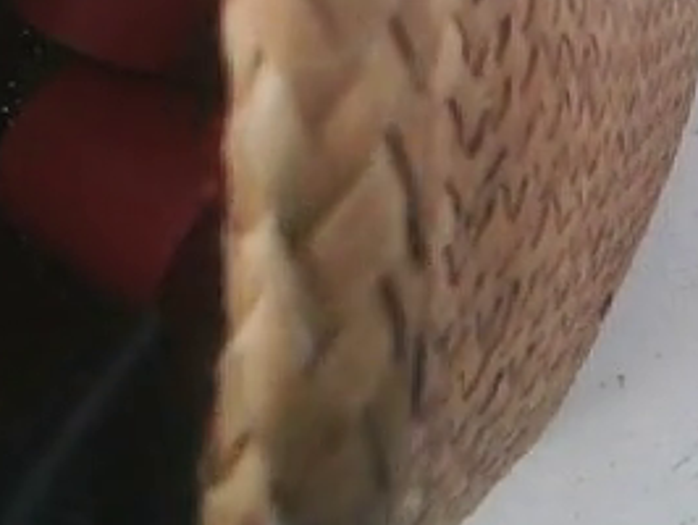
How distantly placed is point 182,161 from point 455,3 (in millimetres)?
201

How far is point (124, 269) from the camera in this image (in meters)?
0.323

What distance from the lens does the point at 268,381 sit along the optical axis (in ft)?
0.259

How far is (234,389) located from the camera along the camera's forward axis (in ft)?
0.264

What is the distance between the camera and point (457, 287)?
0.471ft

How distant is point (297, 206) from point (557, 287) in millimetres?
116

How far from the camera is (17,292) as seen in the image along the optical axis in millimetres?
347

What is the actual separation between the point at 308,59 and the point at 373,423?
0.023 metres

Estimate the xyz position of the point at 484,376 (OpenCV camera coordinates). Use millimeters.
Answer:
(17, 14, 164)

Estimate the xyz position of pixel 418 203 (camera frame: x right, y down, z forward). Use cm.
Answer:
(0.4, -0.4, 8.2)

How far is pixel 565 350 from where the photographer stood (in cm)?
22.3

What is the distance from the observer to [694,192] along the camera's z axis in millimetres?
313

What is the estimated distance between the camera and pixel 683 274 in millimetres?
317

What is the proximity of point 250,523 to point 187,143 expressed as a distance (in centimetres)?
25.3

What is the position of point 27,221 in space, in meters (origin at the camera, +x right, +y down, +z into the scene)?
(-0.080, -0.011, 0.337)

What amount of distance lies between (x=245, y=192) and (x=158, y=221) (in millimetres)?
241

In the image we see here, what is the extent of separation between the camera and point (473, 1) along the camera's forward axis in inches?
5.27
